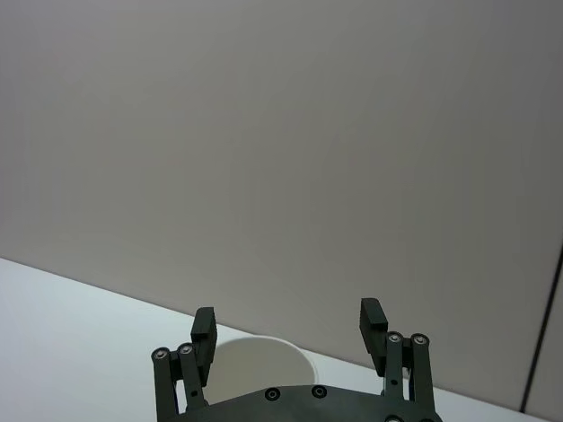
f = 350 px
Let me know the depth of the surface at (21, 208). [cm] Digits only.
60.5
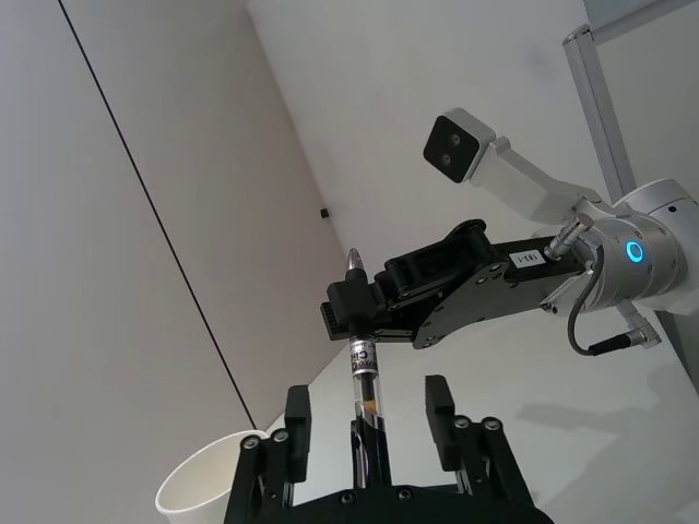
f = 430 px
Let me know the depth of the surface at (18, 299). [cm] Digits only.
38.7
